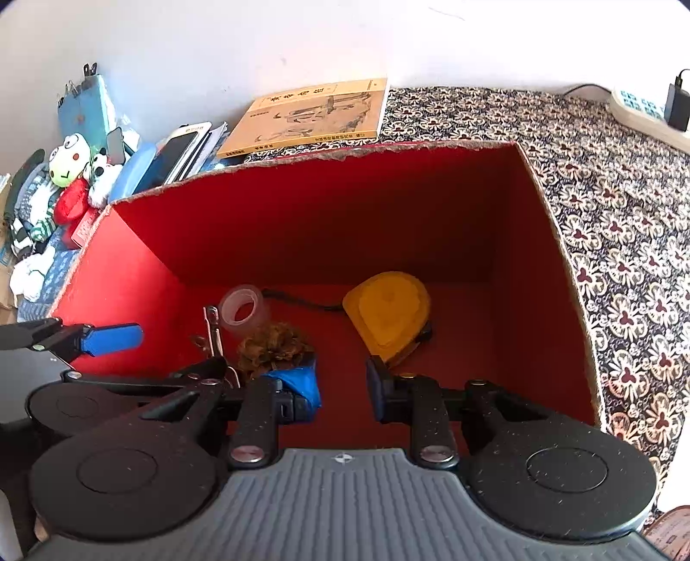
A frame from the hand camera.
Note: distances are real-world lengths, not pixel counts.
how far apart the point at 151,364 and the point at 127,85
24.7in
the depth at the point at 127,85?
18.8in
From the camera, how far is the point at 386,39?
15.1in
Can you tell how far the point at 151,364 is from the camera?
9.2in
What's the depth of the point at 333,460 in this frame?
2.1in
